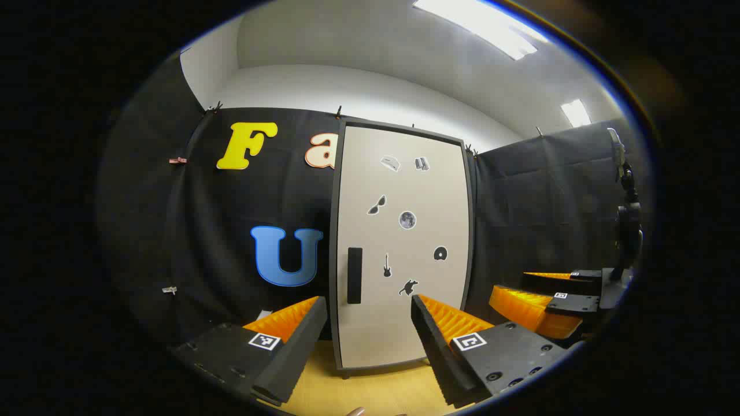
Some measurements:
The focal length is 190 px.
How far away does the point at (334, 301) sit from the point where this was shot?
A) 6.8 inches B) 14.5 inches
B
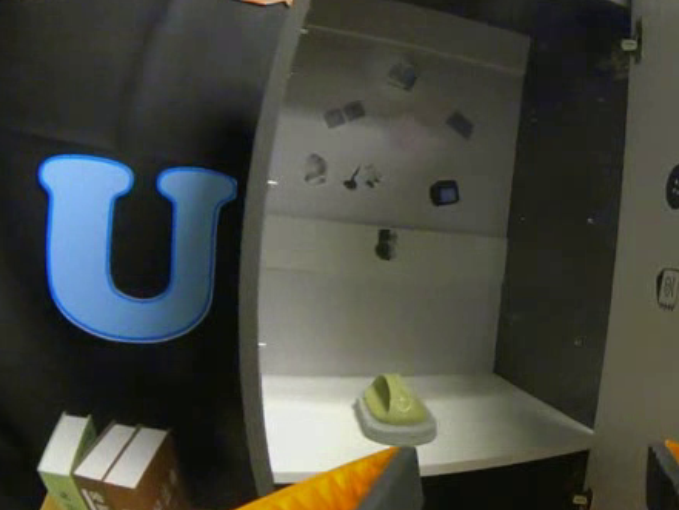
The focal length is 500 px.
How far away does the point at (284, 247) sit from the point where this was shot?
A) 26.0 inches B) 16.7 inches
A
